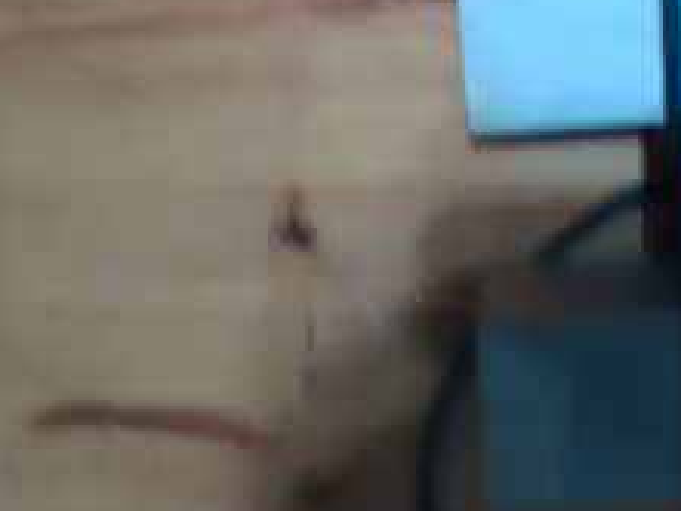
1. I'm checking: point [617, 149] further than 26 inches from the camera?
no
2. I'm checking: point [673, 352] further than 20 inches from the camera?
no
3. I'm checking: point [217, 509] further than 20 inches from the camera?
no
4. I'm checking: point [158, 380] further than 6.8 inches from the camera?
yes
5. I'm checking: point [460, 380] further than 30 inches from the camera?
no
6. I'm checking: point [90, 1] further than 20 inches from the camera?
no
